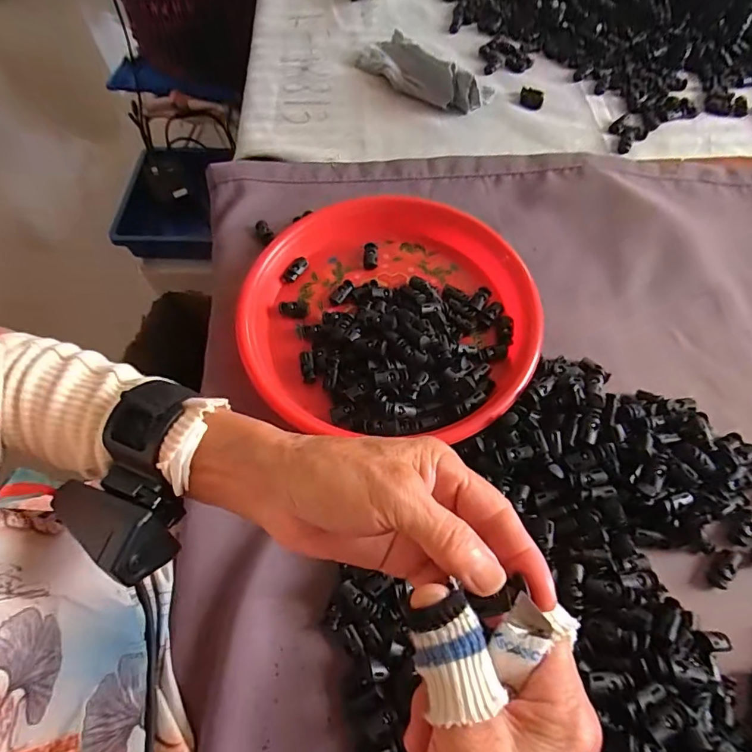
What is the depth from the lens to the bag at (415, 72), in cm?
55.6
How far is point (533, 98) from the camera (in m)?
0.552
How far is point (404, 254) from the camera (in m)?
0.387
